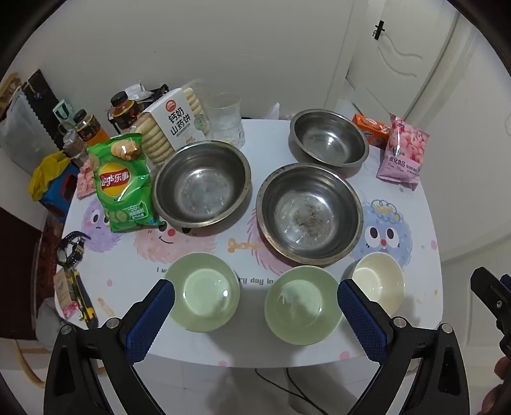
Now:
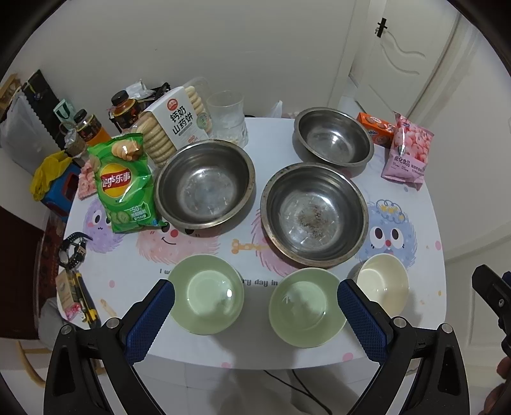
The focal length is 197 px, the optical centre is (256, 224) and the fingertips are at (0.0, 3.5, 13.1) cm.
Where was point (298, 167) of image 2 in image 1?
[294, 168]
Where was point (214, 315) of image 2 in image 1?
[210, 314]
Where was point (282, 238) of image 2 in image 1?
[278, 237]
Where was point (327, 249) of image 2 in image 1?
[322, 248]
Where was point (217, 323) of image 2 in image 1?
[213, 321]
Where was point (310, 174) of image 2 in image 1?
[306, 174]
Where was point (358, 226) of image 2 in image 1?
[353, 225]
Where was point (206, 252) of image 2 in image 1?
[202, 251]
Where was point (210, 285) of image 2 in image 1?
[207, 284]
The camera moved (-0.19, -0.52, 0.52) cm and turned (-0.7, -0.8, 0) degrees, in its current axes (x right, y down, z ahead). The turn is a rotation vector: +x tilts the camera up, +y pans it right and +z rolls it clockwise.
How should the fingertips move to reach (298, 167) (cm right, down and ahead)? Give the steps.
Match in image 1: (294, 168)
Lens distortion: small
Corrected for the turn = (294, 168) rotated by (0.7, 0.8, 0) degrees = (297, 165)
Shift in y = 165 - 167 = -2 px, too small to triangulate
Depth: about 32.9 cm
Right of the camera: about 7.4 cm
Down from the camera: about -9.9 cm
Offset = (right, down, depth) - fingertips = (7.4, -9.9, 32.9) - (0.0, 3.5, 13.1) = (7.4, -13.4, 19.8) cm
Between the fingers? no
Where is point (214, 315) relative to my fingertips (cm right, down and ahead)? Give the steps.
Match in image 1: (210, 314)
Lens distortion: small
Corrected for the turn = (210, 314) rotated by (0.7, 0.8, 0) degrees = (213, 311)
Shift in y = 311 - 315 = -4 px, too small to triangulate
Depth: about 29.1 cm
Right of the camera: about -6.9 cm
Down from the camera: about 14.8 cm
Offset = (right, down, depth) - fingertips = (-6.9, 14.8, 29.1) - (0.0, 3.5, 13.1) = (-6.9, 11.3, 16.0) cm
Between the fingers? no
